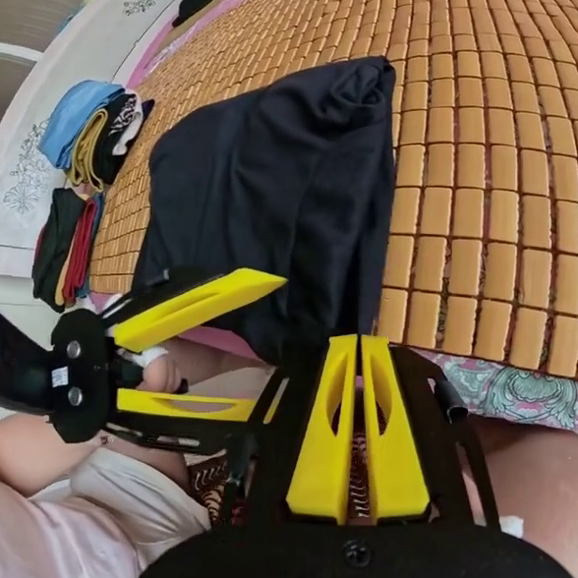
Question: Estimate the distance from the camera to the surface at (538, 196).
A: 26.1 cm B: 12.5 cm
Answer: B

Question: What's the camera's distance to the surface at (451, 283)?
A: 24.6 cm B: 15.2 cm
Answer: B

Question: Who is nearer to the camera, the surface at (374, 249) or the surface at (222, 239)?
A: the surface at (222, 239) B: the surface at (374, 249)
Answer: B

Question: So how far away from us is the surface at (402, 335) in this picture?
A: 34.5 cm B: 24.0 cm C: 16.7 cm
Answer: C

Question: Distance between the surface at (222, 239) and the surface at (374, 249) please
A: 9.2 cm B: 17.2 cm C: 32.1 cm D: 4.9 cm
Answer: B

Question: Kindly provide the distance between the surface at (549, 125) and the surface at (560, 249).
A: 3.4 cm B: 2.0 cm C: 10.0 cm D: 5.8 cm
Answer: C

